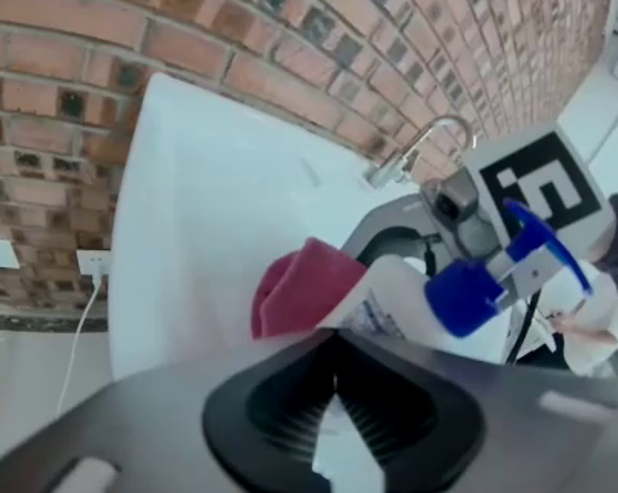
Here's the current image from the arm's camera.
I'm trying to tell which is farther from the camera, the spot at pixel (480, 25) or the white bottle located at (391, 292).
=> the spot at pixel (480, 25)
